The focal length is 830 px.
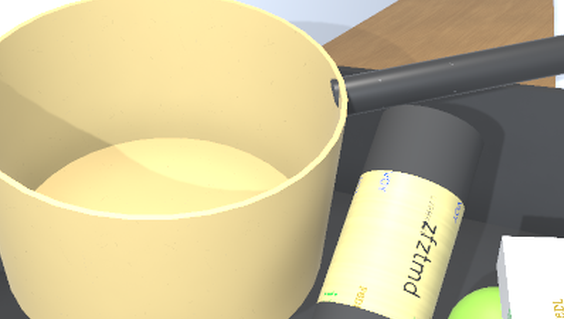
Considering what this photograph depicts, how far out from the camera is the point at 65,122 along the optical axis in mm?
539

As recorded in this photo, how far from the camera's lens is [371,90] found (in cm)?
45.5

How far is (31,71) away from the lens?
49.8 cm

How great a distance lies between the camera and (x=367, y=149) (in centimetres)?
69.0

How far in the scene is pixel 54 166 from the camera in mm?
548
